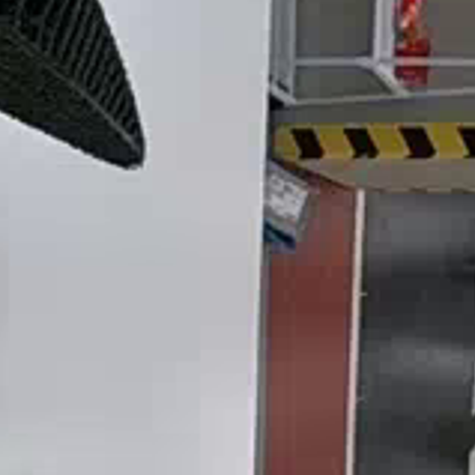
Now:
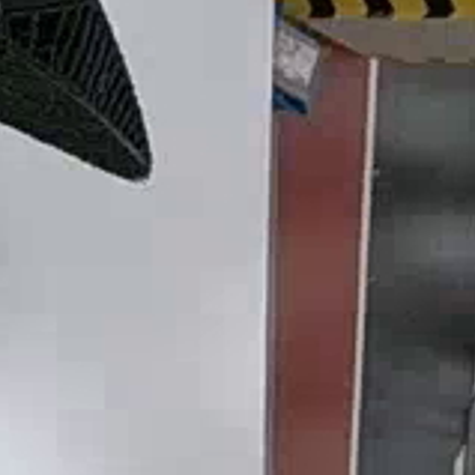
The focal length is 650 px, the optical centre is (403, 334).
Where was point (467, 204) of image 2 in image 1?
[453, 316]
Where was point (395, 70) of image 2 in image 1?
[381, 199]
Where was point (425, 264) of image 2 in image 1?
[414, 377]
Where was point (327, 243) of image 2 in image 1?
[316, 364]
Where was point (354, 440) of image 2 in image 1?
out of view
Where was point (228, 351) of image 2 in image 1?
out of view
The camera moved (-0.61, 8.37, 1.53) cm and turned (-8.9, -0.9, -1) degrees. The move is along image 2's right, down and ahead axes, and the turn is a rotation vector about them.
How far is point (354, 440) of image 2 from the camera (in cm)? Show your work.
Same point in image 1: out of view, so can't triangulate
Depth ≈ 351.4 cm
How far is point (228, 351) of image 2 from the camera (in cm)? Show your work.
Same point in image 1: out of view, so can't triangulate
Depth ≈ 45.1 cm
